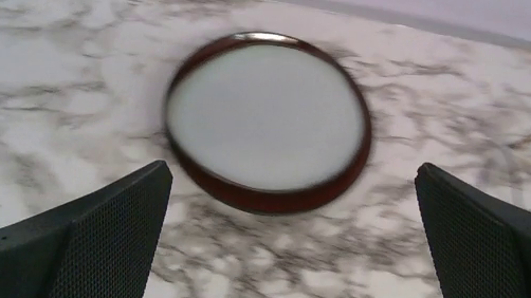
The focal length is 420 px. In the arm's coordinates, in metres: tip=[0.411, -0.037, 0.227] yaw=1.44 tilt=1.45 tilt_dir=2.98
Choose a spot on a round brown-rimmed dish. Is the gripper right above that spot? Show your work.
Round brown-rimmed dish: at (259, 201)
Going straight down, the gripper lands at: (221, 285)
Gap right in the image ≈ 0.023 m
Gap up in the image ≈ 0.064 m
Image right, in the arm's axes = (cos(yaw), sin(yaw)) = (cos(1.44), sin(1.44)) = (0.130, 0.991)
Image up, in the arm's axes = (-sin(yaw), cos(yaw)) = (-0.991, 0.130)
Move = gap right × image right + gap up × image up = 0.023 × (0.130, 0.991) + 0.064 × (-0.991, 0.130) = (-0.060, 0.031) m
Target = tip + move = (0.411, -0.037) + (-0.060, 0.031) = (0.351, -0.006) m
Distance to move = √((-0.060)² + 0.031²) = 0.068 m
Lined up (within 0.02 m)? 0.068 ≥ 0.02, so no
